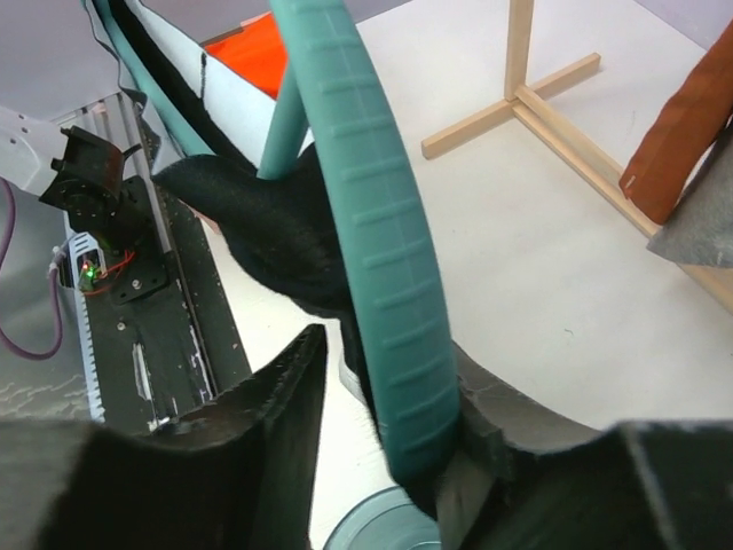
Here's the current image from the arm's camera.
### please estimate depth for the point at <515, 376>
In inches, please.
19 in

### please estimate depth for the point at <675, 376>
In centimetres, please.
45 cm

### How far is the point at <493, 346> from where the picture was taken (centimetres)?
49 cm

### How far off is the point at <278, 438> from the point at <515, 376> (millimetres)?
432 mm

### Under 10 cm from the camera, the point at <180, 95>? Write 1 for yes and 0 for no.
0

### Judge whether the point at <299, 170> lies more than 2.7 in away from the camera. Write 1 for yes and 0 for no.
1

